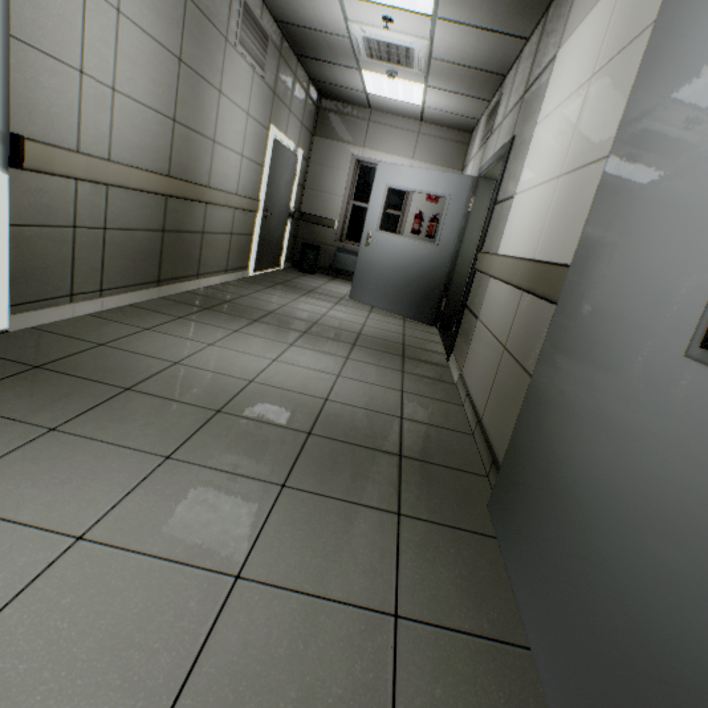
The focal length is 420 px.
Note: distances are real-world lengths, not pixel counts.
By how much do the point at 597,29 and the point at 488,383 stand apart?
6.78 ft

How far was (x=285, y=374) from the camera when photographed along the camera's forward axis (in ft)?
9.98

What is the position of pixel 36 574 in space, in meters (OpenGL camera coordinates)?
(-0.86, -0.60, -1.22)

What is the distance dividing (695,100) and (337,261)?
7.95 metres

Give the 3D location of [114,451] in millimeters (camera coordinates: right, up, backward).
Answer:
(-977, -399, -1812)

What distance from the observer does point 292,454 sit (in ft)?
6.77

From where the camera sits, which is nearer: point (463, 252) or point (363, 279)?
point (463, 252)

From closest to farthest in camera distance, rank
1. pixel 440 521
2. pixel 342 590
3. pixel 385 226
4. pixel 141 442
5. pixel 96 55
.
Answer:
pixel 342 590 → pixel 440 521 → pixel 141 442 → pixel 96 55 → pixel 385 226

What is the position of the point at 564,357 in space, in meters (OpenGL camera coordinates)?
(0.77, -0.01, -1.51)

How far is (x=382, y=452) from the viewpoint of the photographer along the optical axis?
2.25 metres

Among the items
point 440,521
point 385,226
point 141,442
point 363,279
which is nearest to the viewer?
point 440,521

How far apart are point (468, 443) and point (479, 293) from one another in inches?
63.4

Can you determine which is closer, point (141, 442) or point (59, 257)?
point (141, 442)

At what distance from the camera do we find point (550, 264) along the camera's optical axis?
195cm

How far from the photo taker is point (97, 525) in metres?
1.42

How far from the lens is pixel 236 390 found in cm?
262

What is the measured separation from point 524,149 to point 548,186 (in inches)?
42.8

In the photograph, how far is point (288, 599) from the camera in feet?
4.24

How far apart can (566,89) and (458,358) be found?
2234 mm

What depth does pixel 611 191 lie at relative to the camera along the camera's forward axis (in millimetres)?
1430

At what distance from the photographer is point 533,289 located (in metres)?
2.11

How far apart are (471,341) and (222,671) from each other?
294 cm

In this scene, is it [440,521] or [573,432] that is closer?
[573,432]
